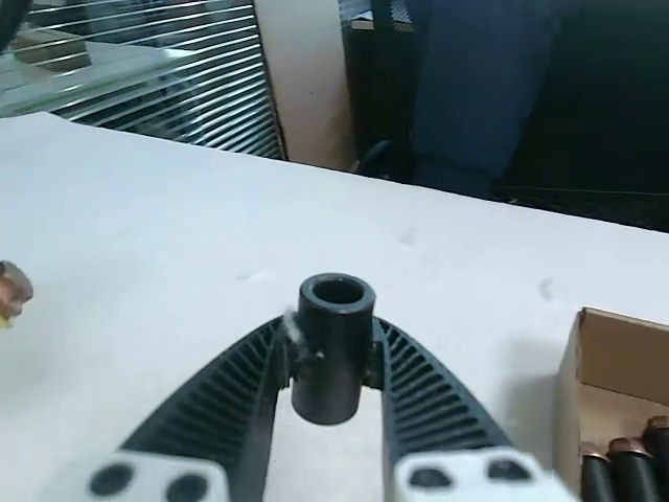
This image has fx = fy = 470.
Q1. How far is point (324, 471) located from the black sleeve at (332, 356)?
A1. Point (324, 471) and the black sleeve at (332, 356) sit about 0.144 metres from each other.

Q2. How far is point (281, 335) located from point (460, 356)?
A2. Point (281, 335) and point (460, 356) sit about 0.209 metres from each other.

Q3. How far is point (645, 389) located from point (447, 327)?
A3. Point (645, 389) and point (447, 327) sit about 0.117 metres from each other.

